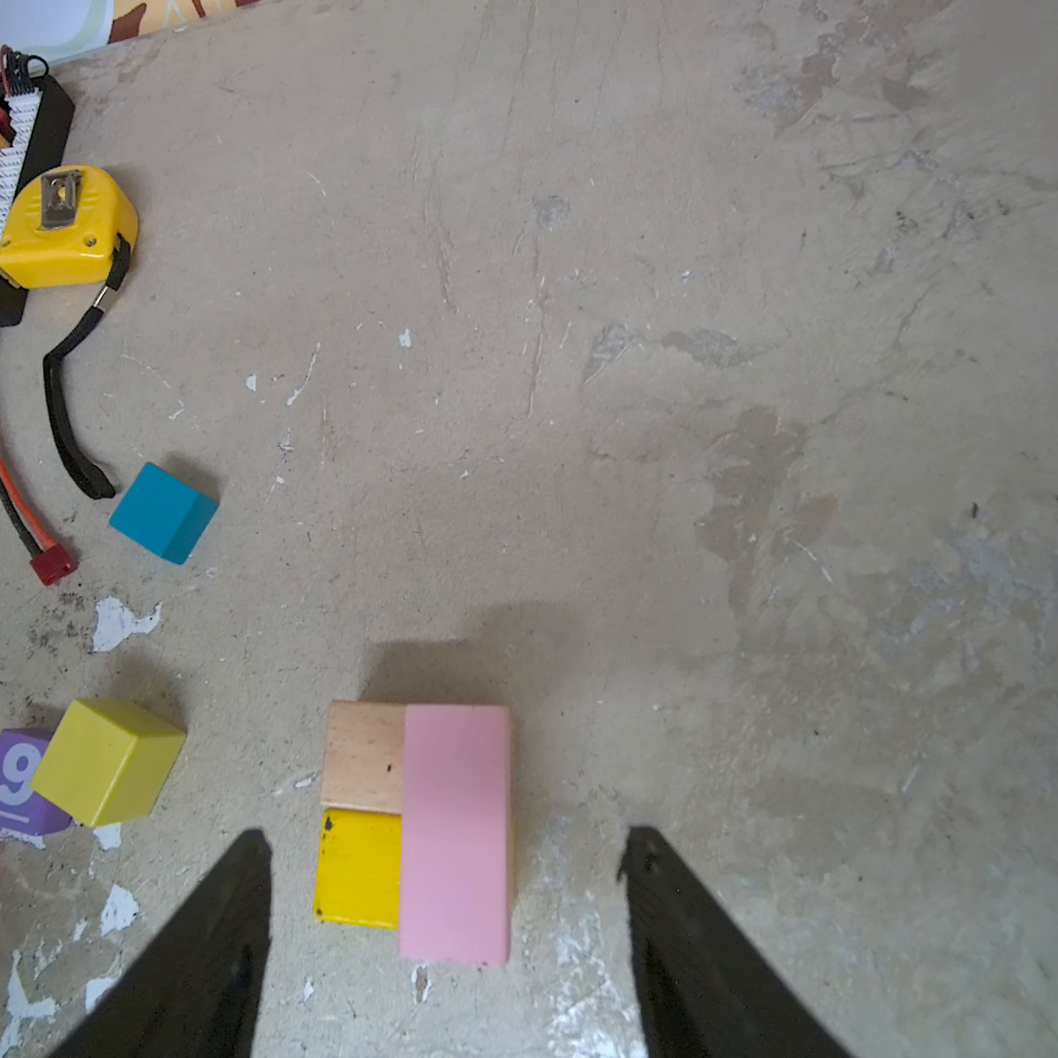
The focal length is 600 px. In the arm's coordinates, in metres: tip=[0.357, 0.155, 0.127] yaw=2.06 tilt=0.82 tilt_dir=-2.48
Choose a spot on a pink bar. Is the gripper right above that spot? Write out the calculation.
Pink bar: at (456, 830)
Going straight down, the gripper lands at: (485, 818)
Gap right in the image: about -0.009 m
Gap up in the image: about -0.003 m
Image right, in the arm's axes = (cos(yaw), sin(yaw)) = (cos(2.06), sin(2.06)) = (-0.470, 0.883)
Image up, in the arm's axes = (-sin(yaw), cos(yaw)) = (-0.883, -0.470)
Move = gap right * image right + gap up * image up = -0.009 * (-0.470, 0.883) + (-0.003) * (-0.883, -0.470) = (0.007, -0.007) m
Goal = tip + move = (0.357, 0.155) + (0.007, -0.007) = (0.364, 0.148) m
Distance to move = sqrt(0.007^2 + (-0.007)^2) = 0.010 m
Lined up (within 0.02 m)? 0.010 < 0.02, so yes
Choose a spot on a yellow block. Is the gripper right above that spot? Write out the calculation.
Yellow block: at (359, 865)
Going straight down, the gripper lands at: (485, 818)
Gap right in the image: about -0.040 m
Gap up in the image: about -0.014 m
Image right, in the arm's axes = (cos(yaw), sin(yaw)) = (cos(2.06), sin(2.06)) = (-0.470, 0.883)
Image up, in the arm's axes = (-sin(yaw), cos(yaw)) = (-0.883, -0.470)
Move = gap right * image right + gap up * image up = -0.040 * (-0.470, 0.883) + (-0.014) * (-0.883, -0.470) = (0.031, -0.029) m
Goal = tip + move = (0.357, 0.155) + (0.031, -0.029) = (0.388, 0.126) m
Distance to move = sqrt(0.031^2 + (-0.029)^2) = 0.042 m
Lined up (within 0.02 m)? 0.042 >= 0.02, so no
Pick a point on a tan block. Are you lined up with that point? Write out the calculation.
Tan block: at (365, 756)
Going straight down, the gripper lands at: (485, 818)
Gap right in the image: about -0.039 m
Gap up in the image: about 0.014 m
Image right, in the arm's axes = (cos(yaw), sin(yaw)) = (cos(2.06), sin(2.06)) = (-0.470, 0.883)
Image up, in the arm's axes = (-sin(yaw), cos(yaw)) = (-0.883, -0.470)
Move = gap right * image right + gap up * image up = -0.039 * (-0.470, 0.883) + 0.014 * (-0.883, -0.470) = (0.006, -0.041) m
Goal = tip + move = (0.357, 0.155) + (0.006, -0.041) = (0.363, 0.114) m
Distance to move = sqrt(0.006^2 + (-0.041)^2) = 0.041 m
Lined up (within 0.02 m)? 0.041 >= 0.02, so no
